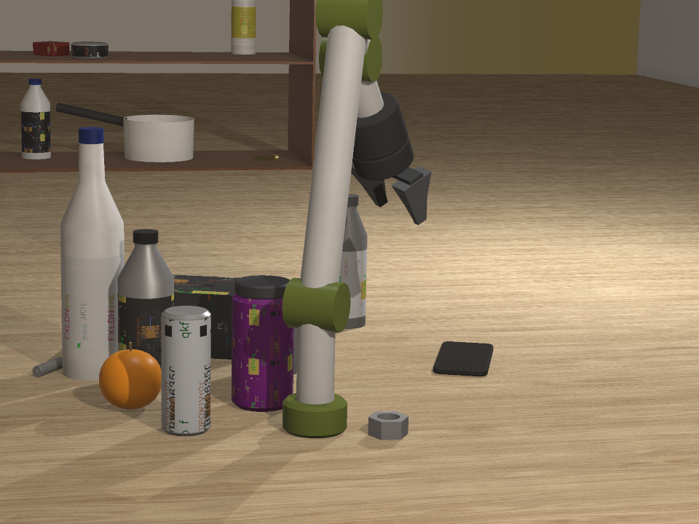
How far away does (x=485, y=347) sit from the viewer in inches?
82.03

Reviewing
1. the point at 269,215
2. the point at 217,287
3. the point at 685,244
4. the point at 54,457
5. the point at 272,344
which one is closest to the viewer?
the point at 54,457

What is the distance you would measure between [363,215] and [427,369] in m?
1.155

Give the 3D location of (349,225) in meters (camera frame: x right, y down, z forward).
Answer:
(0.001, -0.049, 2.181)

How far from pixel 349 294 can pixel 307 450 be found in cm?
17.6

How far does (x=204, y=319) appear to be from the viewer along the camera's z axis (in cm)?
169.2

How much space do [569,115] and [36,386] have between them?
343.0cm

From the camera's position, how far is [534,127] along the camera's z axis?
4714 mm

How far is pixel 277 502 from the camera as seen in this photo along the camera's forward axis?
4.969 ft

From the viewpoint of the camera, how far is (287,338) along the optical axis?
1797 millimetres

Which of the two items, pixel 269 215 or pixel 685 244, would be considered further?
pixel 269 215

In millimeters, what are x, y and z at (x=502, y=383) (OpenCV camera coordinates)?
(186, 149, 1942)

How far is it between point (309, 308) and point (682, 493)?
429mm

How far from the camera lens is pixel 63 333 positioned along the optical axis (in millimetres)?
1927

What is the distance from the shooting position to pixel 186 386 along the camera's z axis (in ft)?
5.561

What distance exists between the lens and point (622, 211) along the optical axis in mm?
3241

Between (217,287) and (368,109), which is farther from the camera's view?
(217,287)

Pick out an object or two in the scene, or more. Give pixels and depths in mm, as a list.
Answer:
- bottle (90,265): 1891 mm
